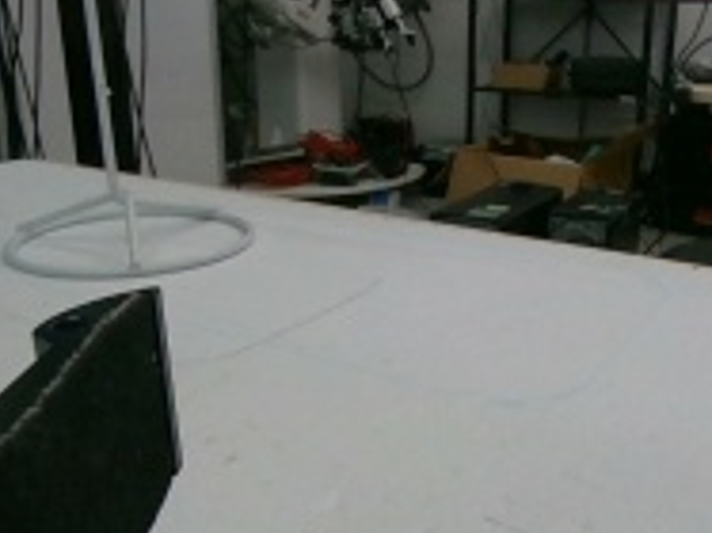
range to the spot at (36, 165) (m)	0.7
the spot at (592, 123)–the spot at (310, 116) distance (m)	1.1
the spot at (500, 43)–the spot at (668, 515) distance (m)	3.3
the spot at (310, 116) camera distance (m)	3.3
the spot at (592, 123) range from camera (m)	3.2
